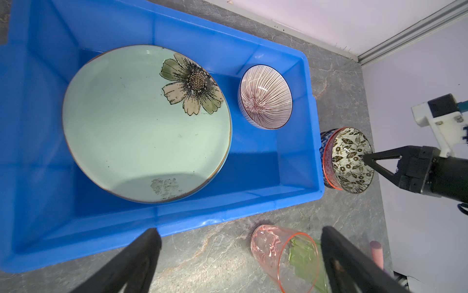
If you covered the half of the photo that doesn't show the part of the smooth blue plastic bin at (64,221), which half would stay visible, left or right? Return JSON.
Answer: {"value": "left"}
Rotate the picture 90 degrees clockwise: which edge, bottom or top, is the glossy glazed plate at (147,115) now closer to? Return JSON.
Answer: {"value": "top"}
